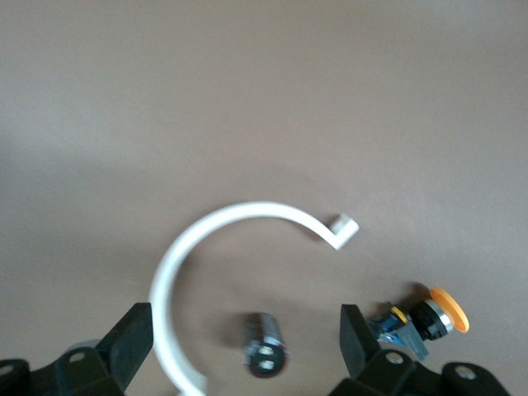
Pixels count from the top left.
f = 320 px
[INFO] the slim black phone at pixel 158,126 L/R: no slim black phone visible
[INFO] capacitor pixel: 264,346
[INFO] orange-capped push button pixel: 429,315
